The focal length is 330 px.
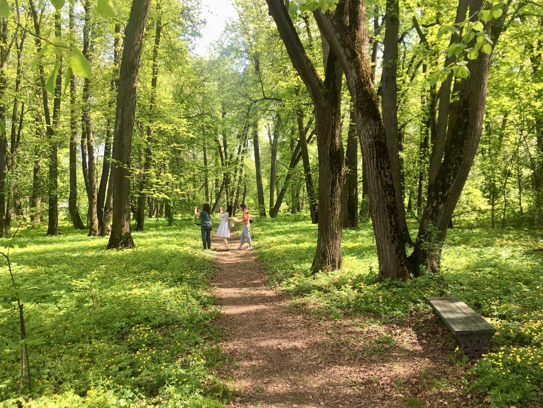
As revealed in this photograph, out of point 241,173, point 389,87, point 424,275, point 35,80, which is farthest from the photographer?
point 241,173

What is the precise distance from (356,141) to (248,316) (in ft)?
38.2

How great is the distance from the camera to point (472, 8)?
5.77m

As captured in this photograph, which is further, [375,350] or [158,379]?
[375,350]

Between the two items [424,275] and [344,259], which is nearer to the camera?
[424,275]

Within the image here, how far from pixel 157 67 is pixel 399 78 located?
11.9 meters

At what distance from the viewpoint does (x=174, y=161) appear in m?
20.1

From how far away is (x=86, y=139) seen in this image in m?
16.4

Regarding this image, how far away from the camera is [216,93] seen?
25.1 metres

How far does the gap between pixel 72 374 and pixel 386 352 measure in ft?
13.1

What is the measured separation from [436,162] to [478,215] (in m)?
11.0

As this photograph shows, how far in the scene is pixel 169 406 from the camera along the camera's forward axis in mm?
3404

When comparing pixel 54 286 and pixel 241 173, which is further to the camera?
pixel 241 173

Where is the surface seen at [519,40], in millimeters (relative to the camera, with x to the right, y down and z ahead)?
(9557, -6301, 12718)

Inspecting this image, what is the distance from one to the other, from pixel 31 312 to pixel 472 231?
50.7 feet

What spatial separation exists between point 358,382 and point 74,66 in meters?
4.28

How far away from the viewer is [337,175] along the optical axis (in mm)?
7753

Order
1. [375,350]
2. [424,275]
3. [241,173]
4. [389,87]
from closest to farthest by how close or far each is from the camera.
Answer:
[375,350], [424,275], [389,87], [241,173]

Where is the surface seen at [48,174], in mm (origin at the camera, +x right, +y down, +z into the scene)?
(-12068, -1574, 17886)

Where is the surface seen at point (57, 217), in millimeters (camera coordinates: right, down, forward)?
(-12200, 782, 18776)

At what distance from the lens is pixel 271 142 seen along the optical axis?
28904 mm

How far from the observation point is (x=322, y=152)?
305 inches

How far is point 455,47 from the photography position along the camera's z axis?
2.89 m
